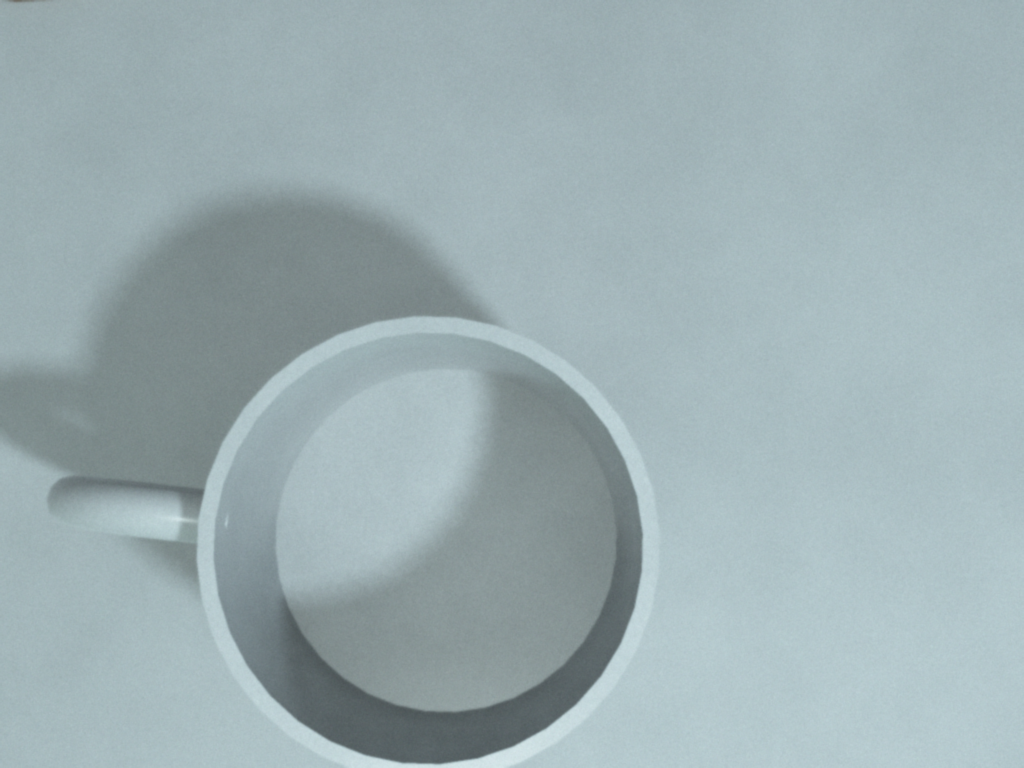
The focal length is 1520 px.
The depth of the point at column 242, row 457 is twenty-eight centimetres.
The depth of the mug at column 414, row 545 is thirty-four centimetres.
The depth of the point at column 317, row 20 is thirty-six centimetres.
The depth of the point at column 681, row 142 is thirty-six centimetres.
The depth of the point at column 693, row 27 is thirty-six centimetres.
